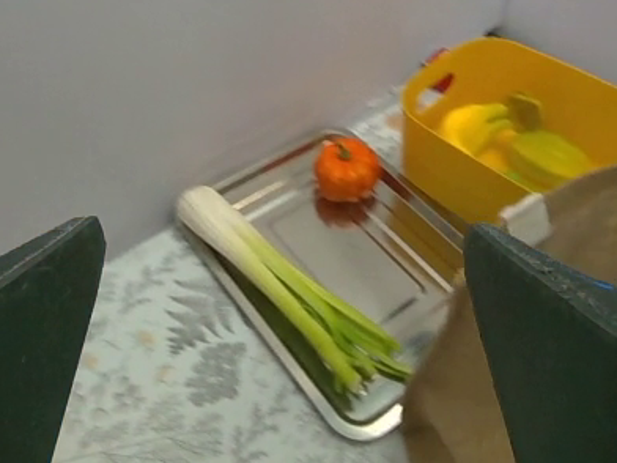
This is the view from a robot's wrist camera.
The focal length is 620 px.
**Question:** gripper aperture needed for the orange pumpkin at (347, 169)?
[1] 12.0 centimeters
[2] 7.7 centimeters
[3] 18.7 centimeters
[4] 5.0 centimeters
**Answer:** [2]

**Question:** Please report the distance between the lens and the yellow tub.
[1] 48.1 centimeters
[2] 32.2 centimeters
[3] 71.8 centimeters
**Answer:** [3]

